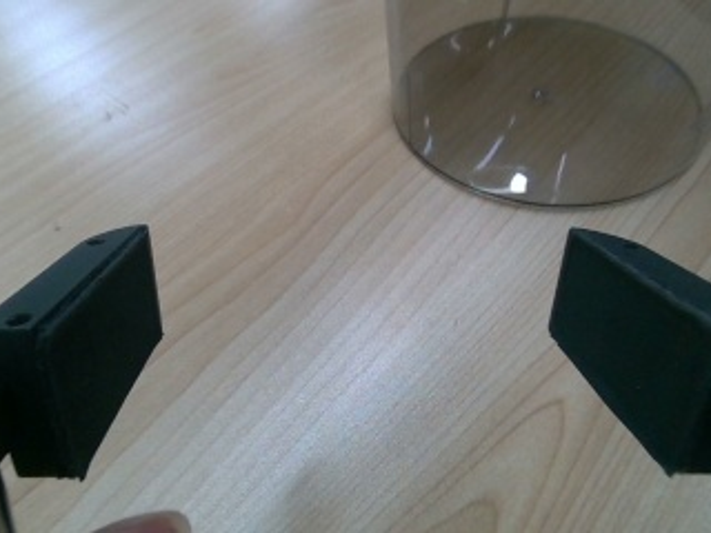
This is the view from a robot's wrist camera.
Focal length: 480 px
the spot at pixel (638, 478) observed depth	14.7 centimeters
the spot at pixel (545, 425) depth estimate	15.7 centimeters
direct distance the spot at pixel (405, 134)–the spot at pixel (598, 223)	9.4 centimeters
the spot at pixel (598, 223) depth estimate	19.9 centimeters
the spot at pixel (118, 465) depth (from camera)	15.7 centimeters
